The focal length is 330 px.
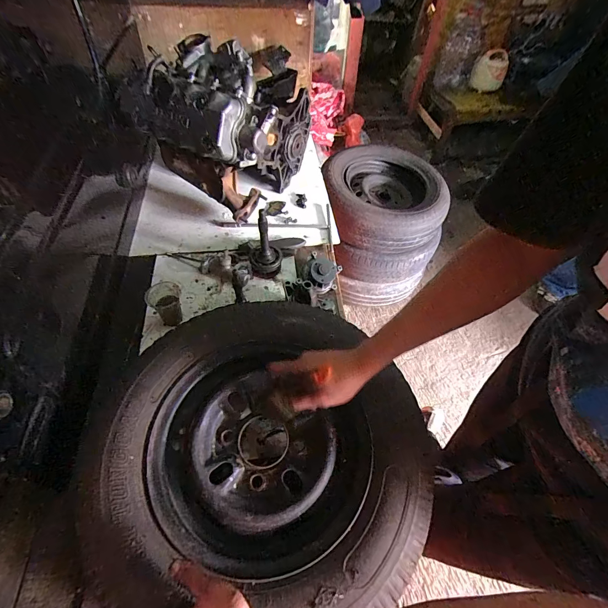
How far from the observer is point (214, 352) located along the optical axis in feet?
1.884

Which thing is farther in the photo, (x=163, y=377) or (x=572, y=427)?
(x=163, y=377)

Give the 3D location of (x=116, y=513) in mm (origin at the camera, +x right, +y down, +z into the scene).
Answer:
(-246, 274, 434)

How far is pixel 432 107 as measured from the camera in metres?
2.100

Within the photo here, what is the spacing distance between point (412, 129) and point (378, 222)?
1.626 metres

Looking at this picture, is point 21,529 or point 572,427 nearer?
point 572,427

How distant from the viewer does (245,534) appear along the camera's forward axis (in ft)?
1.486

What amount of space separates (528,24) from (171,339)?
277.1 centimetres

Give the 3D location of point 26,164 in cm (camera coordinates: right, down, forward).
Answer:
(-69.5, -34.9, 83.2)

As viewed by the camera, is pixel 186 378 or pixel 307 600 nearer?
pixel 307 600

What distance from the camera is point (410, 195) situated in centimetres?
140.1

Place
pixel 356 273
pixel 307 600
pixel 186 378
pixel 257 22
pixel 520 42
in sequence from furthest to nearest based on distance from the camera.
pixel 520 42 > pixel 356 273 > pixel 257 22 > pixel 186 378 > pixel 307 600

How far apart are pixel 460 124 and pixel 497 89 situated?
339 millimetres

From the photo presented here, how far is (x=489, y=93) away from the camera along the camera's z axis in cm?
213.7

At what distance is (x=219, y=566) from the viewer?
1.368 feet

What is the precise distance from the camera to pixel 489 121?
7.147ft

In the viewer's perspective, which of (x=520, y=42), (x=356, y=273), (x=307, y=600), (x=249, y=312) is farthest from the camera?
(x=520, y=42)

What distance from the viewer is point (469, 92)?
83.13 inches

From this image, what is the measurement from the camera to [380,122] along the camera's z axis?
230.6cm

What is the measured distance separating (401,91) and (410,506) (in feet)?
8.988

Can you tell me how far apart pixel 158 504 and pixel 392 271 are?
1.141 meters

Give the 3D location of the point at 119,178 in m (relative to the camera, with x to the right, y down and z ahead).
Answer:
(-0.484, -0.329, 0.870)

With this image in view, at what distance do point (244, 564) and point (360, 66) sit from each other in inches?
112.39
